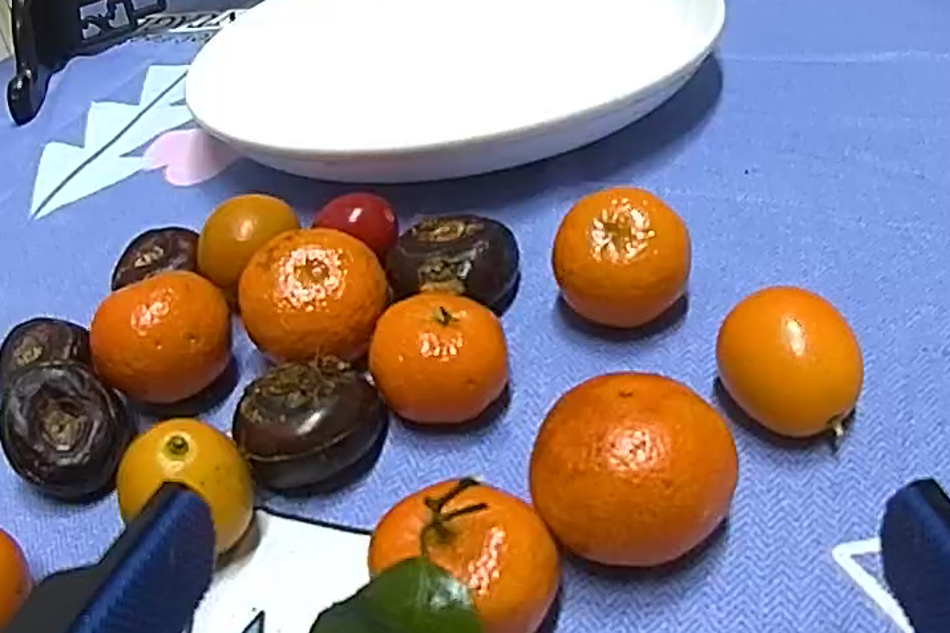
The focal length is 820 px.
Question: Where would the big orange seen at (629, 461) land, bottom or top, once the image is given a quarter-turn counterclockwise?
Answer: top

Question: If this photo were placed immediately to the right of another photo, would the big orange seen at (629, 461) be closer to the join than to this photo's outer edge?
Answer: no

